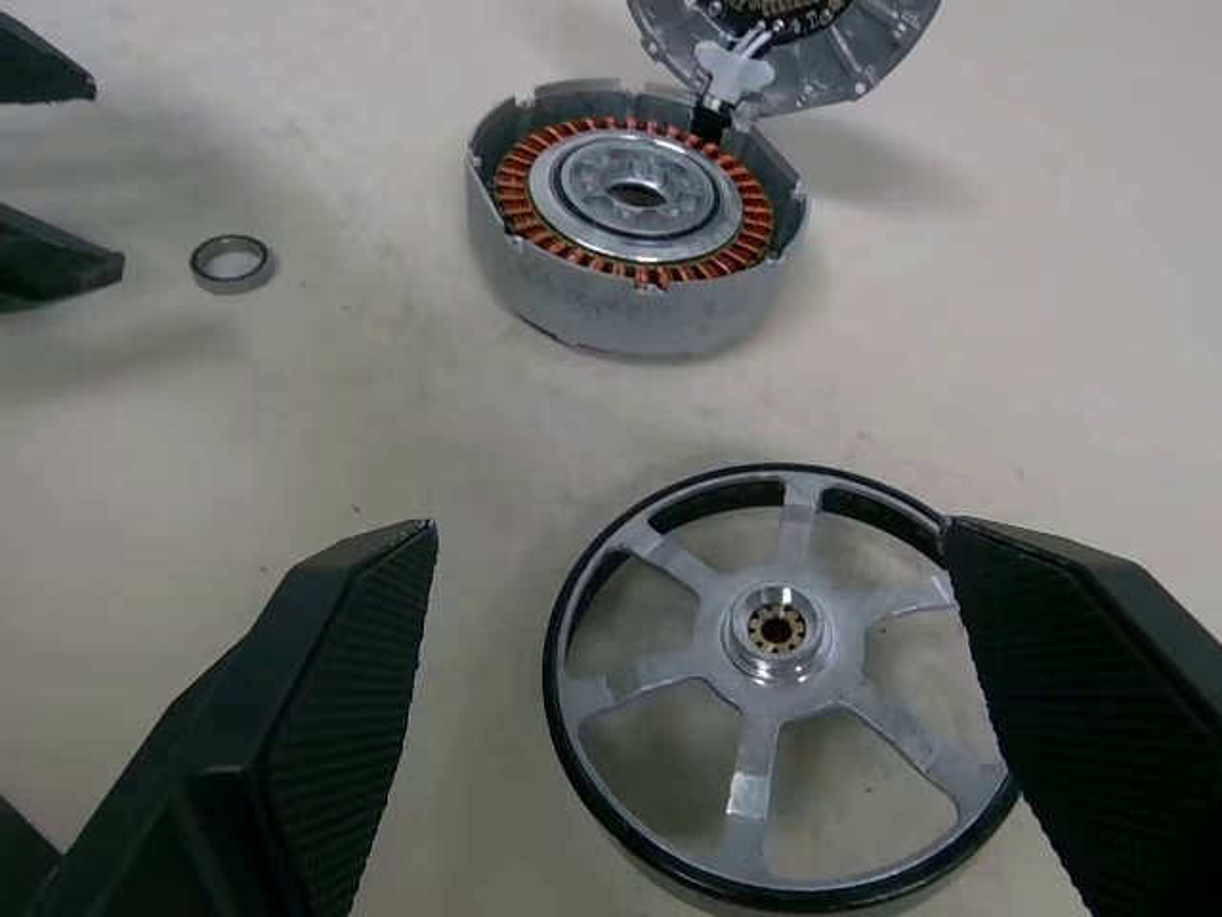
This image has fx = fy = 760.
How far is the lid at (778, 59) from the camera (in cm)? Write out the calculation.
Real size ≈ 7.1 cm
Edges: (653, 59), (902, 59)
Apparent size = 902 − 653 = 249 px
Depth = focal length × real size ÷ apparent size = 760 × 7.1 ÷ 249 = 21.7 cm
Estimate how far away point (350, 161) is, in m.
0.235
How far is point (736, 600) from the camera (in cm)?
15.1
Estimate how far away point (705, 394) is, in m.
0.200
